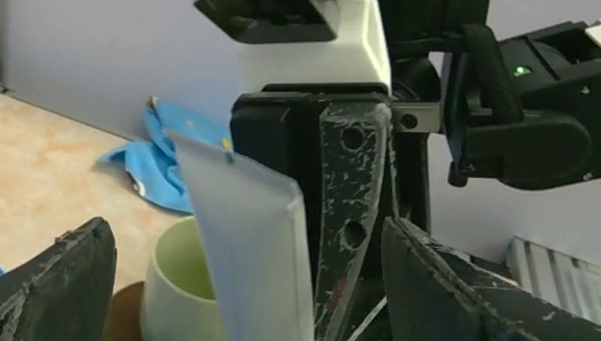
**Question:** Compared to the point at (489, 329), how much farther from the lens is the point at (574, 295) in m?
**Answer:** Looks like 0.600 m.

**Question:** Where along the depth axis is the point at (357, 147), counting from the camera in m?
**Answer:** I'd say 0.200 m.

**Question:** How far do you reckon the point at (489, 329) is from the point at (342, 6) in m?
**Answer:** Somewhere around 0.146 m.

